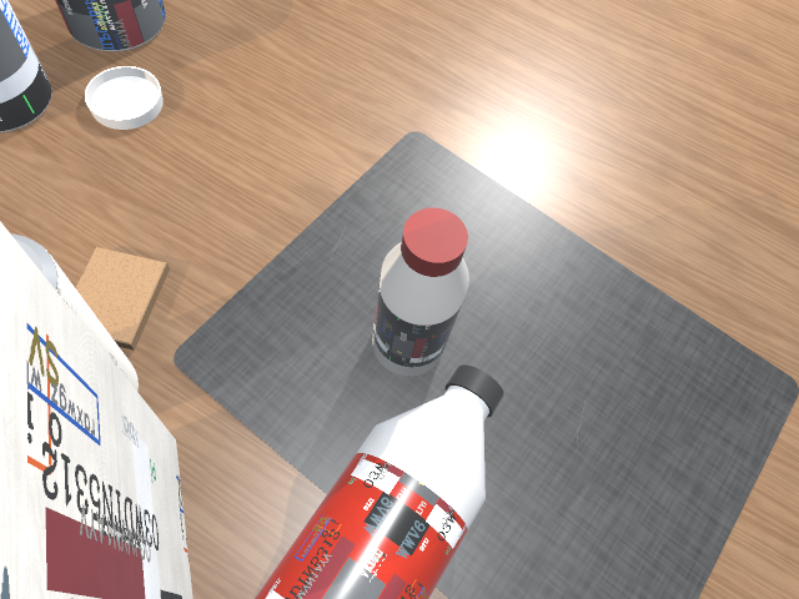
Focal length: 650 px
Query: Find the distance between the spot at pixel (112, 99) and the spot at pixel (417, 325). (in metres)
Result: 0.30
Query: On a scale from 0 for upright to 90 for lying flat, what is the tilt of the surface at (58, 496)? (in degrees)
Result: 0
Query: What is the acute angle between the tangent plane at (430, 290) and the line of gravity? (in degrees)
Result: 21
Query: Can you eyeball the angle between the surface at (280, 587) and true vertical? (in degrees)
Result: 41
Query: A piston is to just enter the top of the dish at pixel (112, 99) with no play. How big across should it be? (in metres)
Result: 0.05
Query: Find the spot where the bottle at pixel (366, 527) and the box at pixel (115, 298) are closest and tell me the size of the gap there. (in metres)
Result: 0.15
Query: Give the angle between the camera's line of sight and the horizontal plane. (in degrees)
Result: 62
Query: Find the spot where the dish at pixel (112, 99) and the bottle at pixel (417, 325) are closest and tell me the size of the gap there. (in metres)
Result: 0.23
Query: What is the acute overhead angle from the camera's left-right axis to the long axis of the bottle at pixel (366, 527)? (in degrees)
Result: 57
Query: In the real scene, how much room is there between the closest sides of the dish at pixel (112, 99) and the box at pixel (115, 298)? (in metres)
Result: 0.10
